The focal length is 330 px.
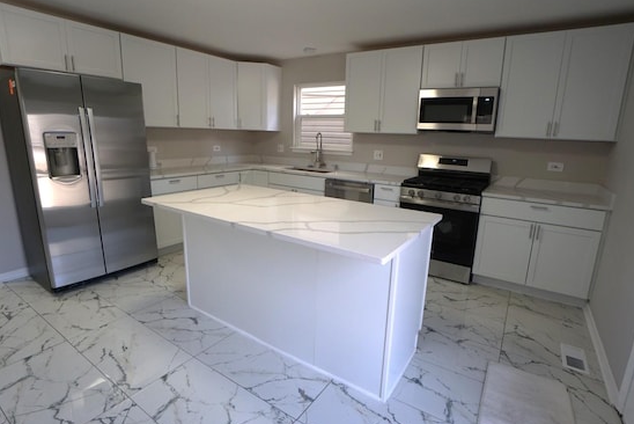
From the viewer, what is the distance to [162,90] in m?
3.60

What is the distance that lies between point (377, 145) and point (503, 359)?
2.68 m

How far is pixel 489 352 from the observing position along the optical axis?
2148 millimetres

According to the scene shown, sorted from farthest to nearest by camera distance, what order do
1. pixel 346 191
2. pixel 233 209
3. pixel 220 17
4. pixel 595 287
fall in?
pixel 346 191 → pixel 220 17 → pixel 595 287 → pixel 233 209

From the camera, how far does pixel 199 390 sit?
182 cm

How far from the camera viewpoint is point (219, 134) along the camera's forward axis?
15.5 feet

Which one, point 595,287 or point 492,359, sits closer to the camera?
point 492,359

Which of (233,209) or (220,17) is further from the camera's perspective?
(220,17)

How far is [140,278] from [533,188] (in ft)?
12.7

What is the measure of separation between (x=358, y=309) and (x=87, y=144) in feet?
8.42

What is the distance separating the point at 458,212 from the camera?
304 centimetres

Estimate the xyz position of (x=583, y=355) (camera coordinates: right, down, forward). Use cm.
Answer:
(177, 94, 213)

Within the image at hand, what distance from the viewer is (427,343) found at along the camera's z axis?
2247 millimetres

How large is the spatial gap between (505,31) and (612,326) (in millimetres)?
2621

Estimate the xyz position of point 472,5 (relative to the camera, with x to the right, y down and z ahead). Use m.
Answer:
(1.20, -1.59, 2.45)

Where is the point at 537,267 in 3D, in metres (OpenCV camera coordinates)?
(1.90, 0.47, 2.78)

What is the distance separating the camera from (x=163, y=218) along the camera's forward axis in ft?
11.9

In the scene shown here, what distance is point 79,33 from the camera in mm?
2900

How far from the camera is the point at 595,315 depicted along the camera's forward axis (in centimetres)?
238

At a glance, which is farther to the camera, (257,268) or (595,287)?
(595,287)

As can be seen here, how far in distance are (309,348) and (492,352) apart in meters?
1.21

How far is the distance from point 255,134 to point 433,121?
112 inches

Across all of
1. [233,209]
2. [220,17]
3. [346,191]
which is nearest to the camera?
[233,209]
